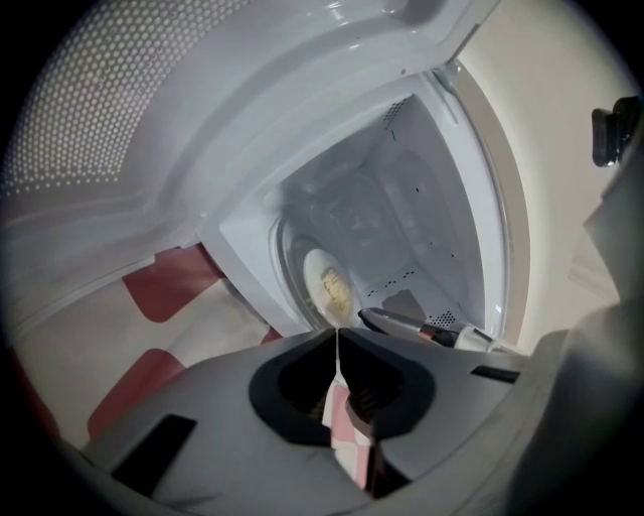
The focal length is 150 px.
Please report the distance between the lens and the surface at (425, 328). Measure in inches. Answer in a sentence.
The surface at (425, 328) lies at roughly 5.1 in from the camera.
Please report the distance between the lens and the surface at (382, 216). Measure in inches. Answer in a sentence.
The surface at (382, 216) lies at roughly 13.2 in from the camera.
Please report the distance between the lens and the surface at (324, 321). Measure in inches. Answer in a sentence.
The surface at (324, 321) lies at roughly 6.1 in from the camera.
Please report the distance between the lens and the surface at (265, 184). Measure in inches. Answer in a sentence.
The surface at (265, 184) lies at roughly 3.8 in from the camera.
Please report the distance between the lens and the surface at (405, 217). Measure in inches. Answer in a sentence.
The surface at (405, 217) lies at roughly 11.5 in from the camera.
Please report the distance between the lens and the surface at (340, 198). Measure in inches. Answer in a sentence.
The surface at (340, 198) lies at roughly 12.9 in from the camera.
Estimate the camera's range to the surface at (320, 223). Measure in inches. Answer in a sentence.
From the viewpoint of this photo, the surface at (320, 223) is 13.7 in away.
